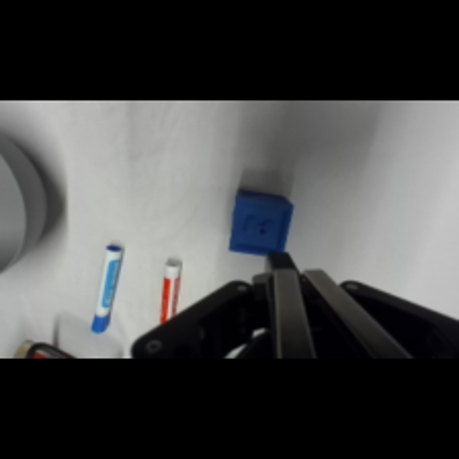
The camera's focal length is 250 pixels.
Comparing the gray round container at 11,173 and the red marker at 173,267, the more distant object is the red marker.
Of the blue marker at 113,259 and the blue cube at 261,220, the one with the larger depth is the blue marker.
